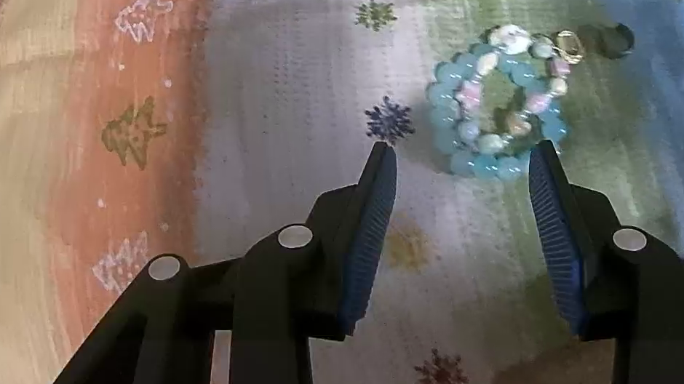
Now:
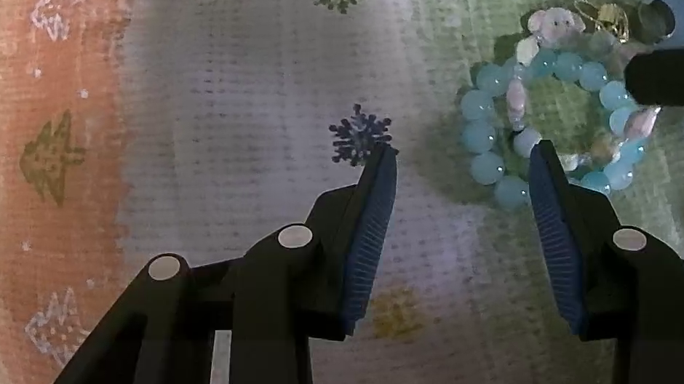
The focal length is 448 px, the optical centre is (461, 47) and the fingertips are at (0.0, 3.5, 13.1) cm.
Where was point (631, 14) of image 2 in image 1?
[597, 36]
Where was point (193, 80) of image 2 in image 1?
[263, 74]
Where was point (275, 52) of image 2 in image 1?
[325, 56]
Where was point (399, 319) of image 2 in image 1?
[410, 253]
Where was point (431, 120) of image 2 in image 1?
[440, 109]
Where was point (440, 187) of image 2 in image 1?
[446, 160]
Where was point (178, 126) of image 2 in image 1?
[250, 107]
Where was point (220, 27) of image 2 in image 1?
[283, 37]
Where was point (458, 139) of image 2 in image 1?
[460, 125]
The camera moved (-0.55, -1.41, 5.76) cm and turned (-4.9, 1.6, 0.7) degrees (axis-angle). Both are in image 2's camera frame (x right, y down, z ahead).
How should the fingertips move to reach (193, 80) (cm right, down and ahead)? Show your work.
Same point in image 1: (263, 74)
Lens distortion: too large to triangulate
Depth ≈ 13.9 cm
Right of the camera ≈ -9.6 cm
Down from the camera ≈ 1.2 cm
Offset = (right, down, depth) - fingertips = (-9.6, 1.2, 13.9) - (0.0, 3.5, 13.1) = (-9.6, -2.3, 0.8) cm
Would the fingertips close on that exact spot? no
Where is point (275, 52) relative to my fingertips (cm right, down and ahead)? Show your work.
Same point in image 1: (325, 56)
Lens distortion: too large to triangulate
Depth ≈ 15.0 cm
Right of the camera ≈ -6.6 cm
Down from the camera ≈ 0.2 cm
Offset = (right, down, depth) - fingertips = (-6.6, 0.2, 15.0) - (0.0, 3.5, 13.1) = (-6.6, -3.3, 1.9) cm
Would the fingertips close on that exact spot? no
